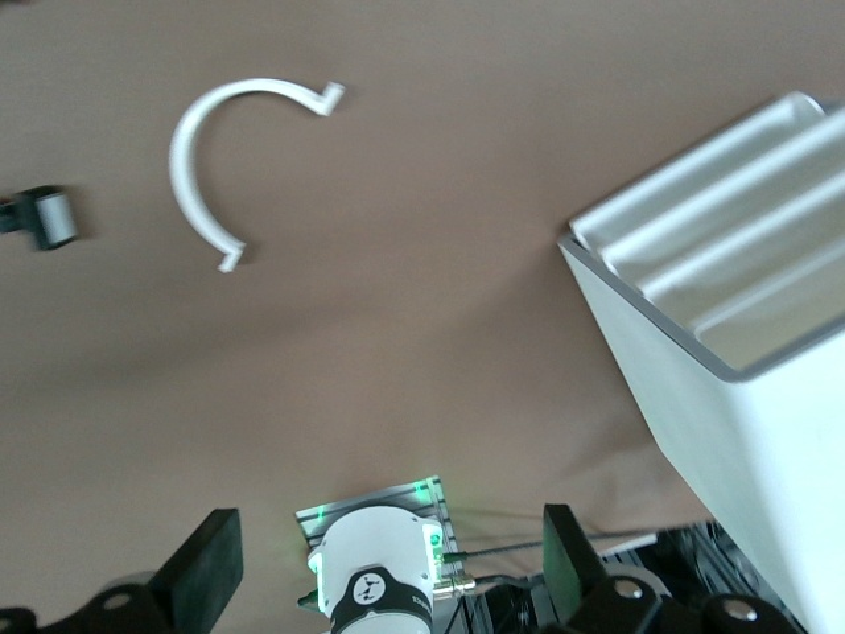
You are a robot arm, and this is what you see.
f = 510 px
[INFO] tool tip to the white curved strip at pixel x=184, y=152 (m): 0.396
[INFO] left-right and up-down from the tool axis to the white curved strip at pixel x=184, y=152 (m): left: 0.199 / up: 0.184
